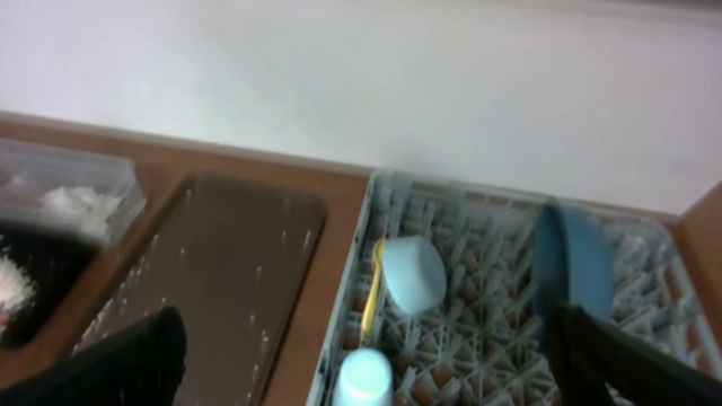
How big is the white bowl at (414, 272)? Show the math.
Physical size ≈ 10.3 cm
Edge pixels: (402, 238), (426, 309)
Size in pixels = √((426 - 402)² + (309 - 238)²) = 75 px
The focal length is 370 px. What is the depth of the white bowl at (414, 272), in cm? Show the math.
Depth = focal length × physical size / size in pixels = 370 × 10.3 / 75 = 50.8 cm
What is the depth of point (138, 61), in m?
0.683
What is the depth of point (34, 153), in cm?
67.1
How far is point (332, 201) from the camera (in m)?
0.723
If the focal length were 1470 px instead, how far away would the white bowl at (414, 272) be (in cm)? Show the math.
Depth = focal length × physical size / size in pixels = 1470 × 10.3 / 75 = 201.9 cm
